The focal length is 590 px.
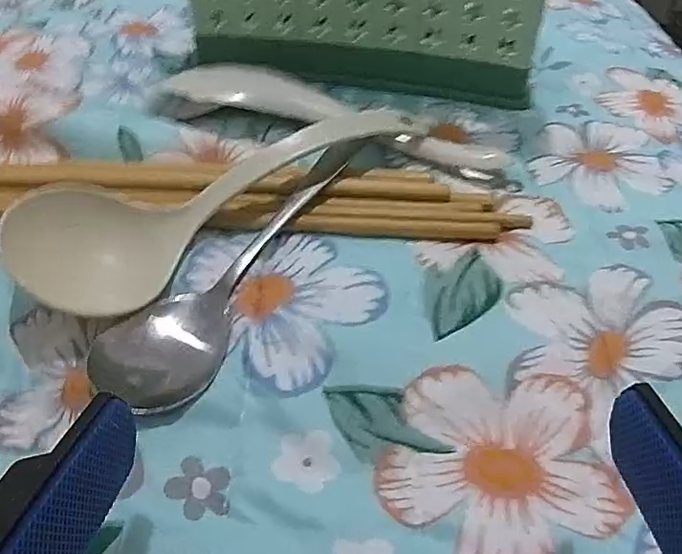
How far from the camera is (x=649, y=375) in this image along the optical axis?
168 mm

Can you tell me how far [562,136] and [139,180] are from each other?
0.622ft

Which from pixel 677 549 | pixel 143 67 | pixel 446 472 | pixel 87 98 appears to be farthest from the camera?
pixel 143 67

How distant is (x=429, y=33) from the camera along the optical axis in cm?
26.8

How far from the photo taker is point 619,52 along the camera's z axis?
31.4 cm

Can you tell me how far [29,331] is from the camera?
173 millimetres

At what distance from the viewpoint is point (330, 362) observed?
0.566ft

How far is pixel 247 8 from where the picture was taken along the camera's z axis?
10.68 inches

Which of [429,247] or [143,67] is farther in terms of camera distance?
[143,67]

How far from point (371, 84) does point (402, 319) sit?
14.9 centimetres

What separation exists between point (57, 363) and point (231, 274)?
6.4 cm

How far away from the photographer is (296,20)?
27.2 centimetres

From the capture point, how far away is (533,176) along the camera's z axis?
0.784 feet

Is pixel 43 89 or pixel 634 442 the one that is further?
pixel 43 89

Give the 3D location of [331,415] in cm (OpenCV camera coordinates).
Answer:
(-0.3, 3.9, 16.1)

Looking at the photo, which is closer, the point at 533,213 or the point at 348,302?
the point at 348,302

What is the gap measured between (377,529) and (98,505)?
0.071m

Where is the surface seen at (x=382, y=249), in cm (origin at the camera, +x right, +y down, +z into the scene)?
(1.4, -1.0, 20.6)

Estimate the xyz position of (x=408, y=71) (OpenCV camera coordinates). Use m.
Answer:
(0.034, -0.103, 0.282)

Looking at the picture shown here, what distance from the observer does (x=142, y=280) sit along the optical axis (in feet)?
0.608

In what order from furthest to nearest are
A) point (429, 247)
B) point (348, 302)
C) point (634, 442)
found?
1. point (429, 247)
2. point (348, 302)
3. point (634, 442)

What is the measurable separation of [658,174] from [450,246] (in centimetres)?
11.3

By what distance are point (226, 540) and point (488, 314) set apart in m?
0.106
